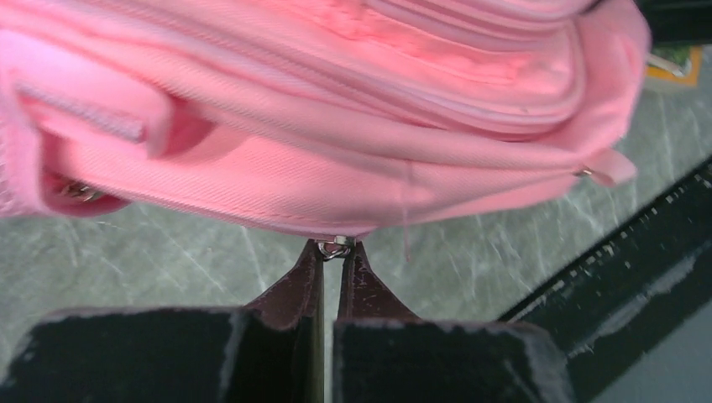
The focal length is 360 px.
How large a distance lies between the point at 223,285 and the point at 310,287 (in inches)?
9.14

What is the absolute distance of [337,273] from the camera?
10.3cm

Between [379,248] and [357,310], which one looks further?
[379,248]

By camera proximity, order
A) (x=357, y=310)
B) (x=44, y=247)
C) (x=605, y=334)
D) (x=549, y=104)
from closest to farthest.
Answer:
(x=357, y=310) < (x=549, y=104) < (x=44, y=247) < (x=605, y=334)

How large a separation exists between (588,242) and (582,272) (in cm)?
3.0

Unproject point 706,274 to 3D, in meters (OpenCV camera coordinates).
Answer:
(0.354, 0.071, 0.362)

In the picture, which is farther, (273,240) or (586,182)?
(586,182)

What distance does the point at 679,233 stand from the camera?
14.08 inches

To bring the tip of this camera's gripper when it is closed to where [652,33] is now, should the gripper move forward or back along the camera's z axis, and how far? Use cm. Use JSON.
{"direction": "forward", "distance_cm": 4.0}

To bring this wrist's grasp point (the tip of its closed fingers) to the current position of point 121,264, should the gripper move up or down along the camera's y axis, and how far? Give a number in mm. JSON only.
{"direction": "down", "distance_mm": 30}

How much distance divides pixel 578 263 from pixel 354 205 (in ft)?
1.010

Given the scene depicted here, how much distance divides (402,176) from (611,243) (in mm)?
319

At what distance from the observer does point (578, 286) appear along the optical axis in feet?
1.134

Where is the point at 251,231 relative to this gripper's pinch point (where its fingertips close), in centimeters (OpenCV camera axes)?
(-7.9, 0.5, 15.0)

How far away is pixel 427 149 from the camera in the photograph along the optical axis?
13.4 centimetres

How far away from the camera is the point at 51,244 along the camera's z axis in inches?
10.89

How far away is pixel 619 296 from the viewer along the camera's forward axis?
35.1 cm

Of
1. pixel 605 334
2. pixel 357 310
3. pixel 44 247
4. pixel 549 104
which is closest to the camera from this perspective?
pixel 357 310

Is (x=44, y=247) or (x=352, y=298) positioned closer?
(x=352, y=298)

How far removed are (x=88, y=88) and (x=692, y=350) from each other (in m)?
0.528

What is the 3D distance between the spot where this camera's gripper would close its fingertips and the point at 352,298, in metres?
0.064

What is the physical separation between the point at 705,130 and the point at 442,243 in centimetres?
29.7

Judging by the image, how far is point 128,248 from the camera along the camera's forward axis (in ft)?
0.937

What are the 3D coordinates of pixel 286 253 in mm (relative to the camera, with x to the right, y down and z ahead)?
(-57, 41, 304)

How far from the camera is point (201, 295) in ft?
0.969

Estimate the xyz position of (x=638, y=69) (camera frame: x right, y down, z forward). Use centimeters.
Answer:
(12.5, -5.9, 15.8)

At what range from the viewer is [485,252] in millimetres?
331
